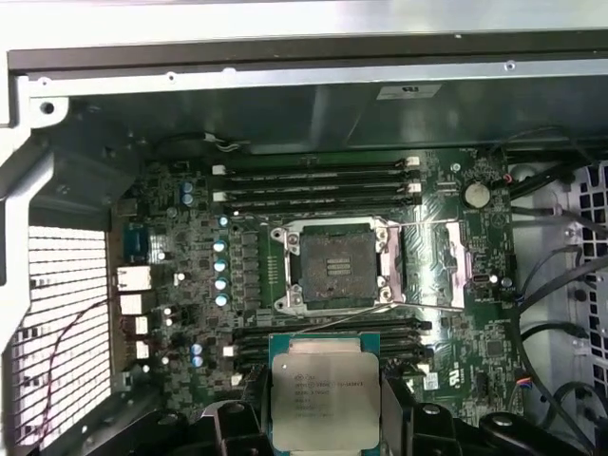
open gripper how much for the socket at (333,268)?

~88 millimetres

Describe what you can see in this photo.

The photo looks down into an open metal computer case with a green circuit board inside, fitted with a square socket, long dark slots and many small components. At the bottom, black gripper fingers are next to a processor with a silver metal top. Dark cables run down the right side, and a vented metal panel is on the left.

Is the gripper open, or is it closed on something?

It looks closed on the processor, which sits between its black fingers.

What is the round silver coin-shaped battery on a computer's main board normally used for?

It keeps the clock and basic settings powered when the computer is off.

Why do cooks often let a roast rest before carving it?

Resting helps the meat hold on to more of its juices when it is cut.

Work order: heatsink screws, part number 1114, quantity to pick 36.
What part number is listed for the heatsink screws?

The part number listed for the heatsink screws is 1114.

